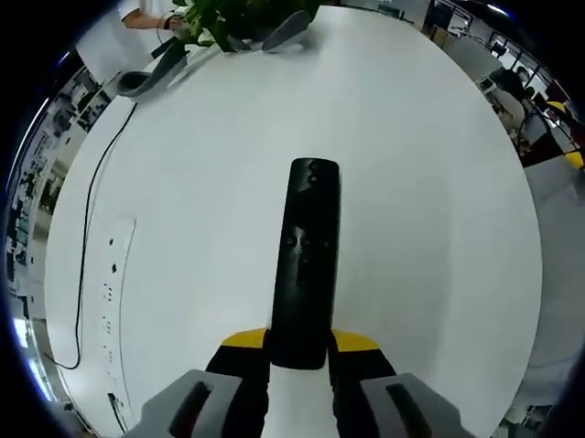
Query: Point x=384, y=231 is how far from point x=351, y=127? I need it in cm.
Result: about 10.7 centimeters
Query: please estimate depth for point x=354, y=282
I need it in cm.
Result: about 12.4 centimeters
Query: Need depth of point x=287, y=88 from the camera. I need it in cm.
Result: about 19.8 centimeters
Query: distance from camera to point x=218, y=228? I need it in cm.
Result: about 14.5 centimeters
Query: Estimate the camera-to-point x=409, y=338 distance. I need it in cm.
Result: about 10.5 centimeters
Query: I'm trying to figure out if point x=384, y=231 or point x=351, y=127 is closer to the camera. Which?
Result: point x=384, y=231
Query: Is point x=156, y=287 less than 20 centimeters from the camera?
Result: yes
